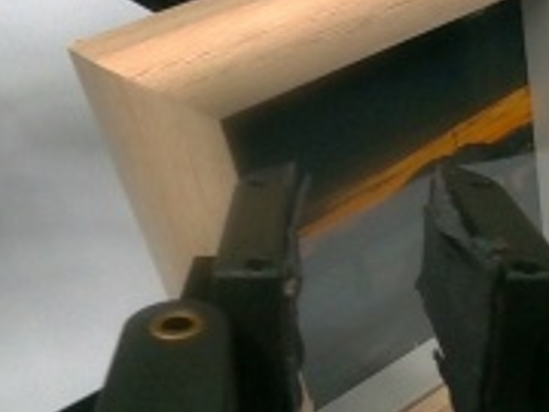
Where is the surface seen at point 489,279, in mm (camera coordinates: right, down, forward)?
(25, 8, 75)

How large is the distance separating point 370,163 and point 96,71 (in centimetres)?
6.0

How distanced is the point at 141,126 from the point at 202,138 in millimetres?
11

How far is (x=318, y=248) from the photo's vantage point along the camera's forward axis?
14.3cm

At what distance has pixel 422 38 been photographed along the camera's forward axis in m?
0.135

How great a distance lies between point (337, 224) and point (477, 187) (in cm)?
5.1

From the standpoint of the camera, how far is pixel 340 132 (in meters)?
0.134

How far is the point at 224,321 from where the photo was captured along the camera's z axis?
7.1 centimetres

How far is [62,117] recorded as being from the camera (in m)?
0.281

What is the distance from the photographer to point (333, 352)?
0.502ft

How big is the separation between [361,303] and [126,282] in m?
0.098

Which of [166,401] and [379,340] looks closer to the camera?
[166,401]

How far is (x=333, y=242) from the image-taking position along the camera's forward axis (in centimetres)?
14.4

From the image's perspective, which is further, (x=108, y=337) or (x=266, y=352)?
(x=108, y=337)

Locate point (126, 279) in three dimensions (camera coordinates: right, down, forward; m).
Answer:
(-0.049, 0.024, 0.224)

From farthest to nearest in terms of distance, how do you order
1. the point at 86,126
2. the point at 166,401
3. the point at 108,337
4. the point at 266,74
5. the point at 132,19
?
1. the point at 132,19
2. the point at 86,126
3. the point at 108,337
4. the point at 266,74
5. the point at 166,401

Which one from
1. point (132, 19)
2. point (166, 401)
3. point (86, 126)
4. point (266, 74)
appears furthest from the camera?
point (132, 19)

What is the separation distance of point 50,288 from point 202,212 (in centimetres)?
14.1

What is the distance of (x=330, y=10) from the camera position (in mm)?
116

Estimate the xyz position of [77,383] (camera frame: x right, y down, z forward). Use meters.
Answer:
(-0.058, 0.052, 0.200)

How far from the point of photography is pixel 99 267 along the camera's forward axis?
0.228m

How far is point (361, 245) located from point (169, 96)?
0.065m

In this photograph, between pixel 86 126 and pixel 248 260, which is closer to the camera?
pixel 248 260
